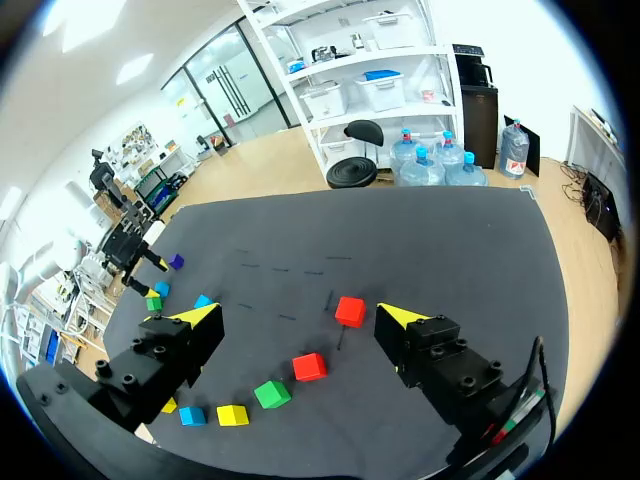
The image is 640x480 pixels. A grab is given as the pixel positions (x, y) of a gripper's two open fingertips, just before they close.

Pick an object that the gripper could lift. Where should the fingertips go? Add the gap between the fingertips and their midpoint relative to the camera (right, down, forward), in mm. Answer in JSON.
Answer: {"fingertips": [[253, 388], [302, 403]], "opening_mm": 75, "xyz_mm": [-40, 214, 215]}

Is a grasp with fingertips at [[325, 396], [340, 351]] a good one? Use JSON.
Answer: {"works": false, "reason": "slips"}

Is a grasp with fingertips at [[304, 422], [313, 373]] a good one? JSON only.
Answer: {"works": false, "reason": "finger_hits_object"}

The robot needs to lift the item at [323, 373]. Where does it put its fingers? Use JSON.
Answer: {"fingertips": [[294, 373], [333, 363]]}

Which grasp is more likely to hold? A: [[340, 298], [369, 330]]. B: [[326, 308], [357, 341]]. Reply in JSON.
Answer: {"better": "A", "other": "slips"}

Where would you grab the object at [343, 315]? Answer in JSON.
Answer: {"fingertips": [[334, 312], [372, 318]]}

